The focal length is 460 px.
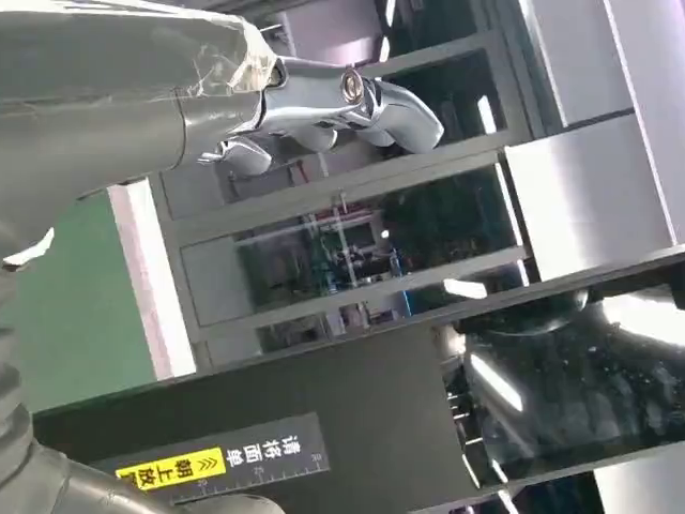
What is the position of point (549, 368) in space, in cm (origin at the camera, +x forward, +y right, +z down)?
(35.4, 15.8, 8.6)

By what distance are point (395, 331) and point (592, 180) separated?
220.3 cm

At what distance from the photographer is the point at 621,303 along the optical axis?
13.93 inches

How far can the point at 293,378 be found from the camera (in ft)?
1.194

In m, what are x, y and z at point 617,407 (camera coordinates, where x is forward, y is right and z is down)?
(0.349, 0.207, 0.114)

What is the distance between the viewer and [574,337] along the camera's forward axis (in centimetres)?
35.4

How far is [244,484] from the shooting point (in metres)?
0.365

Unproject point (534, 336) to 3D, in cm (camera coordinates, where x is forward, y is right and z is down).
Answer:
(35.6, 14.7, 6.2)

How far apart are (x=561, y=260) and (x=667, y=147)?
66.3 centimetres

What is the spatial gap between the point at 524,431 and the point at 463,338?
0.084 metres

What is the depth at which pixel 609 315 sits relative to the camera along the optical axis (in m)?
0.354

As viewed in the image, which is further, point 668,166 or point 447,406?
point 668,166

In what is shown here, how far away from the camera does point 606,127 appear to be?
7.153 feet

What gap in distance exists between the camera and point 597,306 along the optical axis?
0.355 meters

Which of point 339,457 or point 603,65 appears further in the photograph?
point 603,65

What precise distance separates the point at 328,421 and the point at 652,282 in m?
0.271

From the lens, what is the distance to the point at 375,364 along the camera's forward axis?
36.1cm

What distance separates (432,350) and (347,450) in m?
0.104

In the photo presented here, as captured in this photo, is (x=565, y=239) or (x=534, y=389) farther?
(x=565, y=239)

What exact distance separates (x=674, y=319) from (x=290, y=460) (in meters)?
0.315

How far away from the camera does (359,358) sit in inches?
14.24
